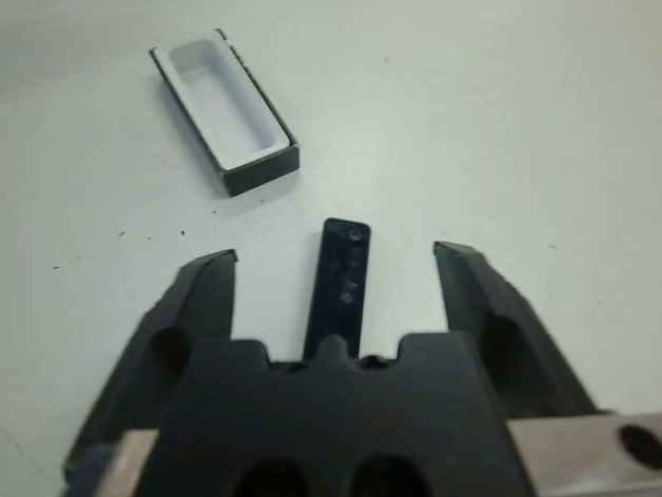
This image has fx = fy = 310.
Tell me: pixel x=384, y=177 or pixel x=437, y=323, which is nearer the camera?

pixel x=437, y=323

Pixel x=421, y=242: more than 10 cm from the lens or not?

yes

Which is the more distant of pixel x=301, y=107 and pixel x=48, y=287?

pixel x=301, y=107

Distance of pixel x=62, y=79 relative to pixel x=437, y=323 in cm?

28.4 cm

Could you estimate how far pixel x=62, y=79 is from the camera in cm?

21.0 cm

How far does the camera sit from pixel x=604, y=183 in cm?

22.3 cm

